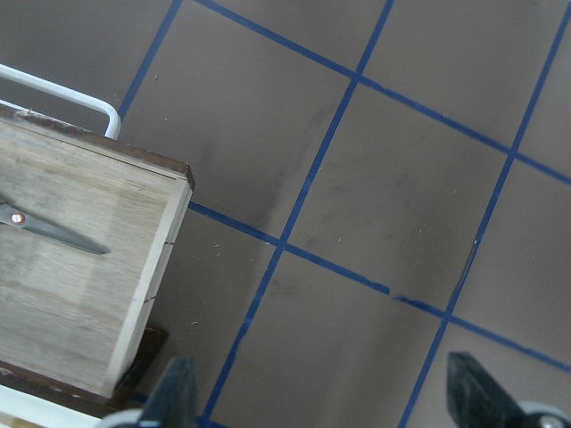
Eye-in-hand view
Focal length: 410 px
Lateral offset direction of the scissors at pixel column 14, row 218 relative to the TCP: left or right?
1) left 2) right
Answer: 1)
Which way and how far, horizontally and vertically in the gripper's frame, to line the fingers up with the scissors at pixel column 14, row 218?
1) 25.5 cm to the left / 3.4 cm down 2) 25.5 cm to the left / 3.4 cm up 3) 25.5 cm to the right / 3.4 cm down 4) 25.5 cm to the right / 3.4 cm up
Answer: 2)
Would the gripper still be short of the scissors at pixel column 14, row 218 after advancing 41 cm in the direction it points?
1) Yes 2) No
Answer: 2)
